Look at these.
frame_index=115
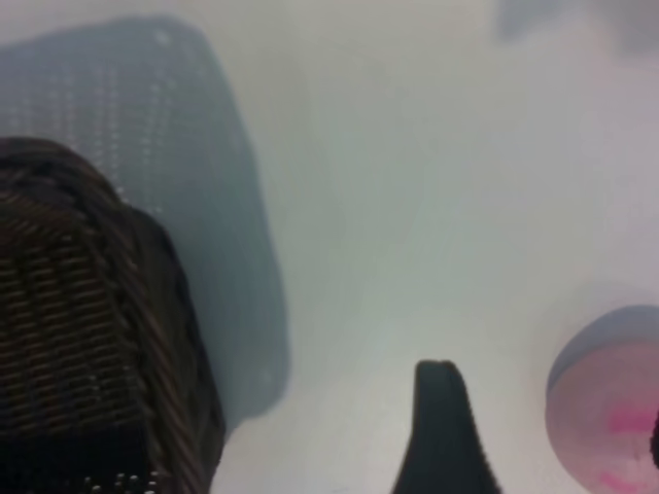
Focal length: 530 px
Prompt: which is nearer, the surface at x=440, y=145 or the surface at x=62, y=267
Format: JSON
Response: {"estimate": "surface at x=440, y=145"}

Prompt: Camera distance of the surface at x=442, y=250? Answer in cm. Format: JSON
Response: {"estimate_cm": 23.4}

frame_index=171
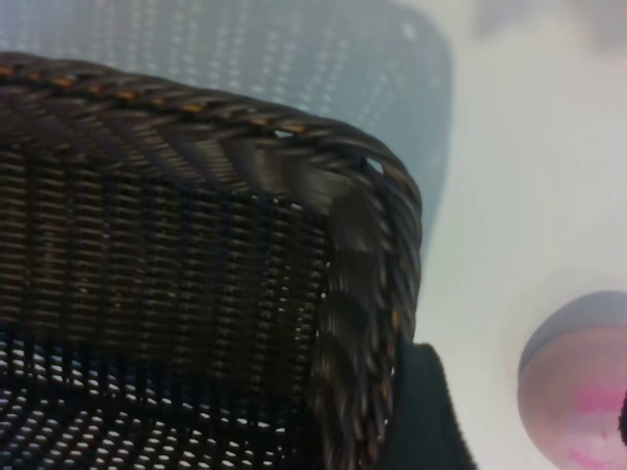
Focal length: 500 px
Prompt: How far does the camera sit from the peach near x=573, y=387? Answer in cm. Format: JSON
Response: {"estimate_cm": 20.5}

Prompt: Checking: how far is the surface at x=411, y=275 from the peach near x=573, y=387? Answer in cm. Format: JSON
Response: {"estimate_cm": 10.2}

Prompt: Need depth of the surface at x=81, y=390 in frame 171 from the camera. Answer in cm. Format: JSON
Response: {"estimate_cm": 24.1}

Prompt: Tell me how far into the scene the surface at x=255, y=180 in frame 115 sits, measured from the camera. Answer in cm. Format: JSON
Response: {"estimate_cm": 24.7}

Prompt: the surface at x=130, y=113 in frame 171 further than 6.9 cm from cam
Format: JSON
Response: {"estimate": true}

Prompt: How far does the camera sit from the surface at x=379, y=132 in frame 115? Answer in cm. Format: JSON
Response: {"estimate_cm": 23.4}

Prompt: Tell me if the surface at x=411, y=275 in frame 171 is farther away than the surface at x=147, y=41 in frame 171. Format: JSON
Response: {"estimate": false}

